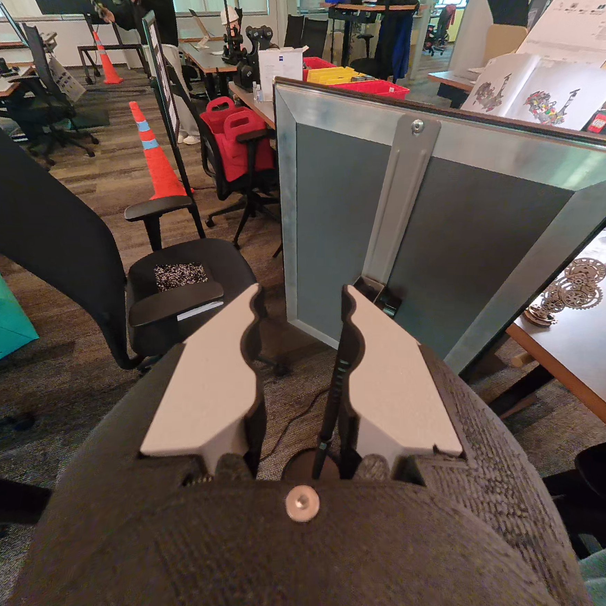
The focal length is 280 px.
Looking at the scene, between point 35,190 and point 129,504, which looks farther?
point 35,190

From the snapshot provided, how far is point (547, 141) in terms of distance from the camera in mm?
157

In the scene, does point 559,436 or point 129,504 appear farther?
point 559,436

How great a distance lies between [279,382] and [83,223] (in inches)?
37.42

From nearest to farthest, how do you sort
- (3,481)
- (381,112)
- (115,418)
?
(115,418) → (381,112) → (3,481)

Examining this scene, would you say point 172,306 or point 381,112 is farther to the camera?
point 172,306

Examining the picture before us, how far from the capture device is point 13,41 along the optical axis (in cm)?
386.2

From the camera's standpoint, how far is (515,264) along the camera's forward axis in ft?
0.66

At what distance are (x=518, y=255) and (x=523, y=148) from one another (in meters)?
0.07

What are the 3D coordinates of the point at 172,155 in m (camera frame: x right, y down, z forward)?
(-1.463, -1.637, 3.182)

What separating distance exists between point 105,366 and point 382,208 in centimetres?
160.0

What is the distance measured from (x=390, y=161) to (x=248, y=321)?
17.4cm

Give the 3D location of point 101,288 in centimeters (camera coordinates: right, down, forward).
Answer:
(-56.7, -4.0, 78.3)

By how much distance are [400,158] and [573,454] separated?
153.1 centimetres

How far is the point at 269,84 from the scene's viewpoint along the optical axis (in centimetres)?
167.7

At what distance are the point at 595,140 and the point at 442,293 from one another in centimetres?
13.1

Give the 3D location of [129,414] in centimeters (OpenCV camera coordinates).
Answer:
(-4.4, 2.8, 6.9)

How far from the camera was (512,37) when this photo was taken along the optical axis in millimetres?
2082

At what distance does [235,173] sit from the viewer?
1.68 meters

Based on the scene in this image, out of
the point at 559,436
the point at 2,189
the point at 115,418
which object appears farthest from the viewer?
the point at 559,436

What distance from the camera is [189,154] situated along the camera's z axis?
10.493ft

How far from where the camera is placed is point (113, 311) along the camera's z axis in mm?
790

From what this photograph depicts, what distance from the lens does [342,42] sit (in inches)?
172.83
